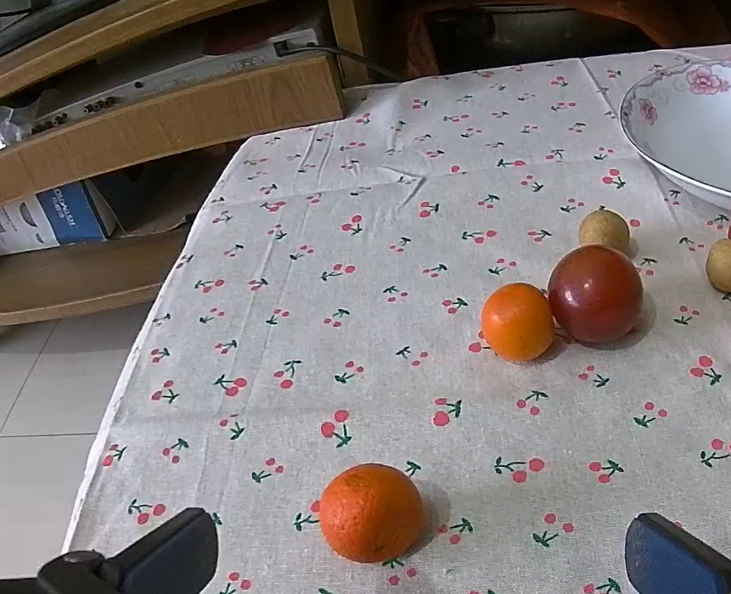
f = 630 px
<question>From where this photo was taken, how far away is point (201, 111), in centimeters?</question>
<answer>51.3 cm, roughly.</answer>
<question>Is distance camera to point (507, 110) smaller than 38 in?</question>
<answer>Yes</answer>
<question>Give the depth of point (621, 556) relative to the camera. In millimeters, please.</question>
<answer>It's roughly 190 mm from the lens.</answer>
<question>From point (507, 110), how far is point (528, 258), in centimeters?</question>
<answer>Roughly 17.8 cm.</answer>
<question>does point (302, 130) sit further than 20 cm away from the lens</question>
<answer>Yes</answer>
